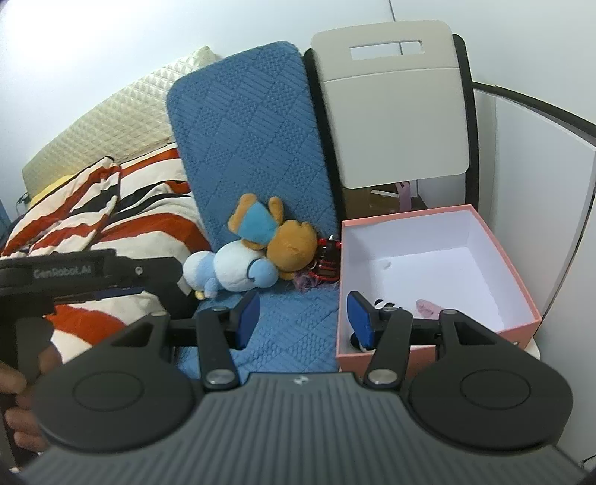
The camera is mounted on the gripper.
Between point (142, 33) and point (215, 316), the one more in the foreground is point (215, 316).
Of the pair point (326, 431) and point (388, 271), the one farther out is point (388, 271).
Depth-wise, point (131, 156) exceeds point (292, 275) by 511 millimetres.
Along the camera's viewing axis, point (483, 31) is 371 millimetres out.
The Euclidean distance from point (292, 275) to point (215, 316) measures 505 millimetres.
